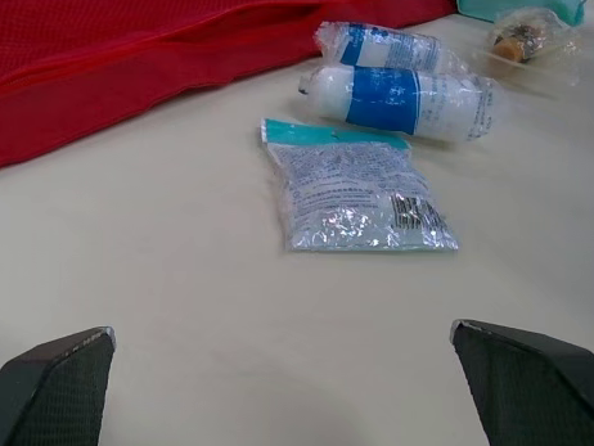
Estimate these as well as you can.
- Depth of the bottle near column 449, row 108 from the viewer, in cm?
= 24.2
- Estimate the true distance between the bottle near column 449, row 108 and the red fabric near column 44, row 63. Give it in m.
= 0.194
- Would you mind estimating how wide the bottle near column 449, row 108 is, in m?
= 0.029
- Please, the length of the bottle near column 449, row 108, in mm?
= 94
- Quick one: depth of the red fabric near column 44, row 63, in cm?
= 23.8
